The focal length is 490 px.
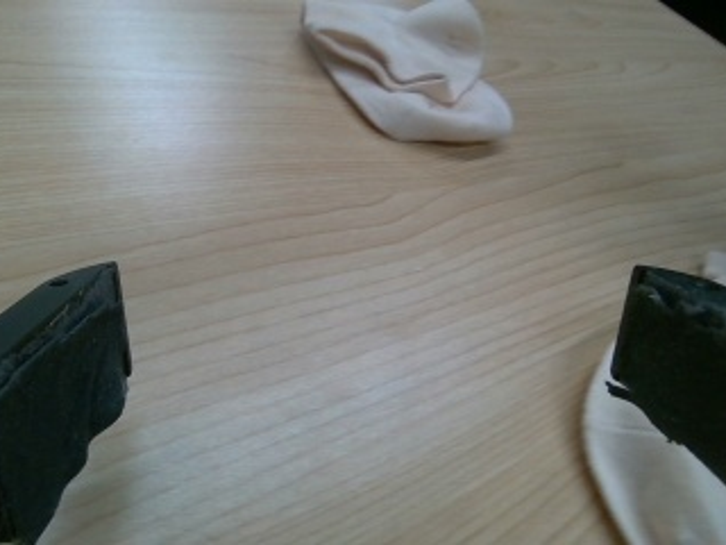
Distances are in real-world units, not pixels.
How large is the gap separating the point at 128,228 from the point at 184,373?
0.05 meters

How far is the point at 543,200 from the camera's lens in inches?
8.94

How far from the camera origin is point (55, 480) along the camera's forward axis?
0.212 ft

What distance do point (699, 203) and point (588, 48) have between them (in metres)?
0.16

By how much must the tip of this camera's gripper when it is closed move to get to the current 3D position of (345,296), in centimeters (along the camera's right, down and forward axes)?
(-0.6, 0.5, 4.3)

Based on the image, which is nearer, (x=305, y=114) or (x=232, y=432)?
(x=232, y=432)

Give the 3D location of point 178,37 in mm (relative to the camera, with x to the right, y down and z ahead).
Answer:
(-82, -104, 212)

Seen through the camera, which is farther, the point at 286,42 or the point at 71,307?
the point at 286,42

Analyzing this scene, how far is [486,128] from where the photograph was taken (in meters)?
0.23

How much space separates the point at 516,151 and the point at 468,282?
3.95 inches

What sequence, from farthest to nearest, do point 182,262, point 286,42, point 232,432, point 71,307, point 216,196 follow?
point 286,42 → point 216,196 → point 182,262 → point 232,432 → point 71,307

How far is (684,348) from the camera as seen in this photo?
78mm

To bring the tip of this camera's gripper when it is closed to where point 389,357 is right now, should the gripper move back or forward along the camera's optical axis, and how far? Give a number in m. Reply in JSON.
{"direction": "forward", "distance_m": 0.034}

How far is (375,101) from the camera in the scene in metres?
0.22

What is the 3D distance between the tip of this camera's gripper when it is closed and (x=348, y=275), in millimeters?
49

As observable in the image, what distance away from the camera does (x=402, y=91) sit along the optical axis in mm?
225

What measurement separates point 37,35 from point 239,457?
18.0 cm

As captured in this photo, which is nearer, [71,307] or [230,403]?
[71,307]

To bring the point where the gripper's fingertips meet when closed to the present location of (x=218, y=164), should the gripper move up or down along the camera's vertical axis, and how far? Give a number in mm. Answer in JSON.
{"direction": "up", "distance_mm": 40}

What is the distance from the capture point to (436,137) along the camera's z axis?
0.723 feet

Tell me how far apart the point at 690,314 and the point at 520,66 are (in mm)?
277

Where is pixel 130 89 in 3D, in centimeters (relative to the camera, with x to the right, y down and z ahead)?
(-8.8, -6.9, 17.9)

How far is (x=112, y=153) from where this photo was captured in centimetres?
15.7

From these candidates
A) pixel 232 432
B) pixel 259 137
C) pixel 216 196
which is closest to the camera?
pixel 232 432

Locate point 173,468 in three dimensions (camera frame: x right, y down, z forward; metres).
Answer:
(-0.043, 0.044, 0.107)

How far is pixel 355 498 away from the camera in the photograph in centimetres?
11.8

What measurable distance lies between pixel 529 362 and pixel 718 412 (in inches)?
3.56
